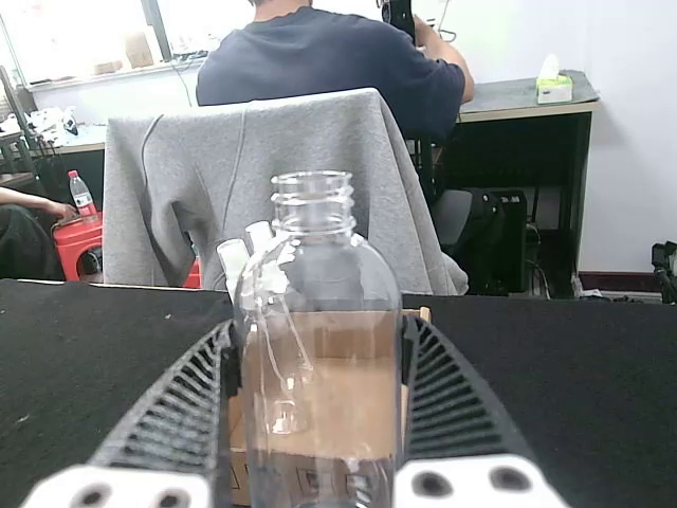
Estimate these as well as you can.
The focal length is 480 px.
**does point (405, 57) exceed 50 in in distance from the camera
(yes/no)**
no

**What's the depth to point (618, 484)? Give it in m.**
about 0.268 m

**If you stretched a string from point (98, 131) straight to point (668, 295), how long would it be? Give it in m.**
about 1.661 m

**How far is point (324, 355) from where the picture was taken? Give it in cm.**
about 11.9 cm

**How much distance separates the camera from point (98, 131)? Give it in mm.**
about 1522 mm

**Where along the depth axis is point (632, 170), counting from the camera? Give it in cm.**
about 121.3 cm

